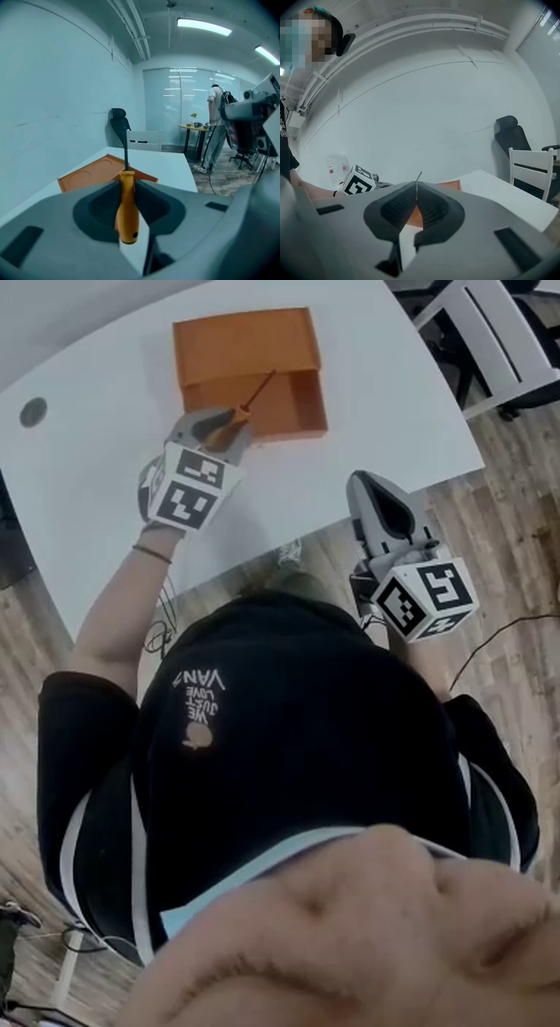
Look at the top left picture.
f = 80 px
How much distance lies between the handle near (127, 208) and the box near (93, 174), point to point?
A) 0.39 m
B) 0.08 m
C) 0.13 m
D) 0.23 m
D)
Check whether the distance from the camera to pixel (117, 84) is below 2.5 m.
A) No
B) Yes
B)
Which is closer: the handle near (127, 208), pixel (198, 148)?
A) the handle near (127, 208)
B) pixel (198, 148)
A)
What distance separates the box near (93, 174) from the camera?
A) 0.13 m
B) 0.25 m
C) 0.06 m
B)
From the camera, how far is pixel (182, 173)?
A) 0.36 m
B) 0.65 m
C) 1.19 m
A)
Which is closer to the camera if you compare pixel (152, 87) and pixel (67, 91)?
A) pixel (152, 87)
B) pixel (67, 91)
B)
Depth of pixel (195, 93) from the viewer?
A) 5.45 m
B) 3.36 m
C) 1.28 m
D) 2.07 m
D)
Please tell me the depth of pixel (194, 103) as seen from the camera.
A) 3.66 m
B) 2.16 m
B)
